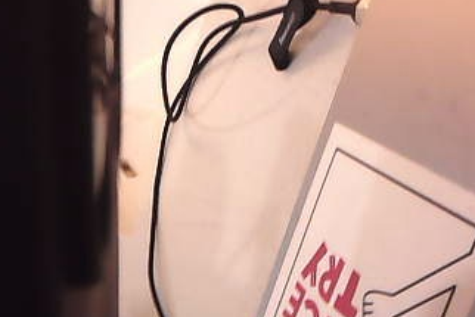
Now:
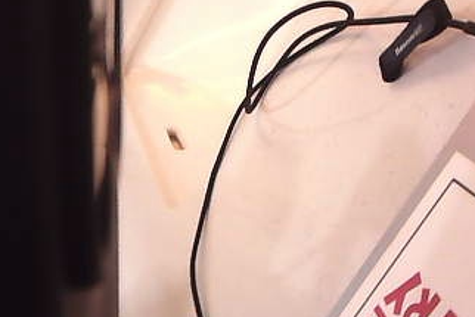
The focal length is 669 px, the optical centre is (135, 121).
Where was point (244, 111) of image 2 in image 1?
[171, 122]
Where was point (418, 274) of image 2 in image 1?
[323, 244]
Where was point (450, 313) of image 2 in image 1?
[354, 273]
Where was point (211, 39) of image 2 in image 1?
[138, 63]
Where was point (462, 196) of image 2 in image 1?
[346, 162]
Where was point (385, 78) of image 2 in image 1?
[277, 68]
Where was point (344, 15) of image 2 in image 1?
[235, 15]
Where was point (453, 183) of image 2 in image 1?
[337, 152]
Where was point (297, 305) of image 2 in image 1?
[243, 300]
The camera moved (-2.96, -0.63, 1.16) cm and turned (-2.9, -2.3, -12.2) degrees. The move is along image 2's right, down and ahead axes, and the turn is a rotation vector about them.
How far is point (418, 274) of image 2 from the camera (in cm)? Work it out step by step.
Match in image 1: (323, 244)
Lens distortion: small
With the camera's turn undone = (323, 244) rotated by (2.9, 2.3, 12.2) degrees = (323, 250)
Shift in x = 323 − 418 = -95 px
Pixels from centre = 323 − 135 = 188 px
Depth = (focal length × move right − pixels from centre × move ahead) ÷ shift = (669 × (-2.96) − 188 × 1.16) ÷ (-95) = (-1980.24 − 218.08) ÷ (-95) = -2198.32 ÷ (-95) = 23.1 cm
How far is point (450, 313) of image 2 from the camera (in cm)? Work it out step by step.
Match in image 1: (354, 273)
Lens distortion: small
With the camera's turn undone = (354, 273) rotated by (2.9, 2.3, 12.2) degrees = (347, 285)
Shift in x = 347 − 450 = -103 px
Pixels from centre = 347 − 135 = 212 px
Depth = (focal length × move right − pixels from centre × move ahead) ÷ shift = (669 × (-2.96) − 212 × 1.16) ÷ (-103) = (-1980.24 − 245.92) ÷ (-103) = -2226.16 ÷ (-103) = 21.6 cm
